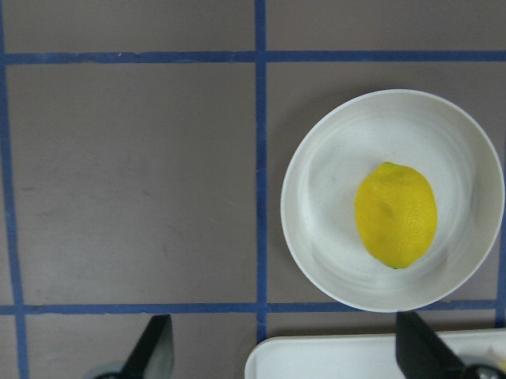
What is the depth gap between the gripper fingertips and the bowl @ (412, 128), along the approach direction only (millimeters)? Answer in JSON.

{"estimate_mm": 189}

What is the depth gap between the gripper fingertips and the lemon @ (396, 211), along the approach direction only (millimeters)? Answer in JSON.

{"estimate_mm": 131}

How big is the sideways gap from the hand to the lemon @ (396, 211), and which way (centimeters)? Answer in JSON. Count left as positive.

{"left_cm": -9.8}

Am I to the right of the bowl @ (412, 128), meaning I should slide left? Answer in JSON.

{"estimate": false}

